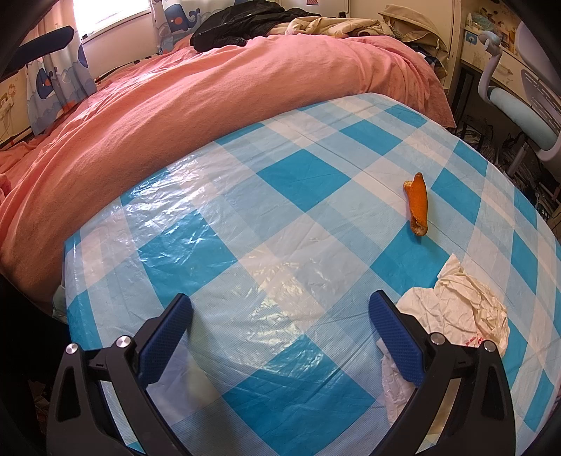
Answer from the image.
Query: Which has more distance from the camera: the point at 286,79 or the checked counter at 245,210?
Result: point at 286,79
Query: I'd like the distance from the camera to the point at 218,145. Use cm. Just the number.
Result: 19.6
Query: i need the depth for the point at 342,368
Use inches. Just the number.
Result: 3.6
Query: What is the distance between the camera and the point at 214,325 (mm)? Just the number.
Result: 105
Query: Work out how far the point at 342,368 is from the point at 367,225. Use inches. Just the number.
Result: 3.6
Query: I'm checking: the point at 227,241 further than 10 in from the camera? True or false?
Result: false
